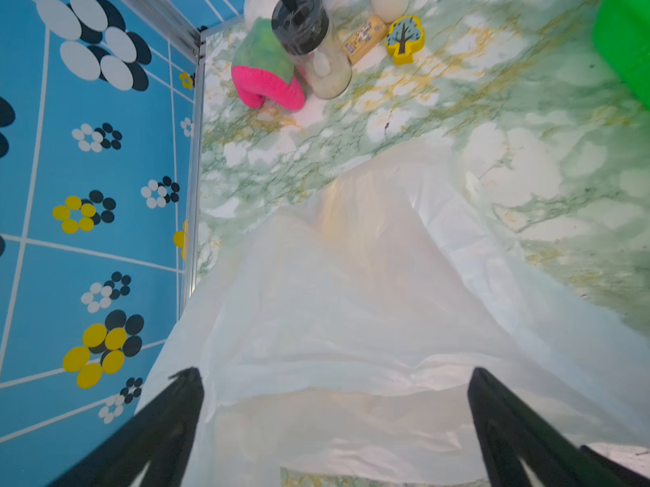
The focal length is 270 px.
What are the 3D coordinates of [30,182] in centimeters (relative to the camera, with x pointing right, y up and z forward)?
(-35.6, 7.0, 33.2)

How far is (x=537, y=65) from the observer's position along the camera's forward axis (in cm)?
28.8

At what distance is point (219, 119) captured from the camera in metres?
0.452

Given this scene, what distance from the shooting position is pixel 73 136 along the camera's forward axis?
37.2cm

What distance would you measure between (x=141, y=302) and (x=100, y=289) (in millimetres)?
63

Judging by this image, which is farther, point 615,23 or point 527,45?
point 527,45

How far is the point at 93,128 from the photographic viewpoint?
395 mm

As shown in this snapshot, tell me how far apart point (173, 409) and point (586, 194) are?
0.363 metres

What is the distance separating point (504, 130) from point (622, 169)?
0.109 meters

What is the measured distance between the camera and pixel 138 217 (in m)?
0.452

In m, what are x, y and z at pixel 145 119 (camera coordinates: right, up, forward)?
(-0.311, 0.201, 0.467)

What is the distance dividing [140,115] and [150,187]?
0.378ft

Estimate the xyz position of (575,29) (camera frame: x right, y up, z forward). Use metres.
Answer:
(0.271, 0.216, 0.278)

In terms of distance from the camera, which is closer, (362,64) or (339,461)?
(339,461)

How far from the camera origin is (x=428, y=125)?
0.326 m

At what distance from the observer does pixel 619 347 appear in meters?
0.239

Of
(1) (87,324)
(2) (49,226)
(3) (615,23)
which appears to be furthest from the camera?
(1) (87,324)

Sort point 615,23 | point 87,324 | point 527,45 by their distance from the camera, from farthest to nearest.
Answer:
point 87,324 > point 527,45 > point 615,23

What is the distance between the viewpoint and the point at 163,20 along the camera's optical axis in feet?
1.605

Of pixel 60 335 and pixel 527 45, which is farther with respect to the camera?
pixel 60 335

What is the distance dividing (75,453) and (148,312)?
0.172 meters

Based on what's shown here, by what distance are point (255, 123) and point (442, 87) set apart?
0.892 ft

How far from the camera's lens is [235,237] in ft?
1.354
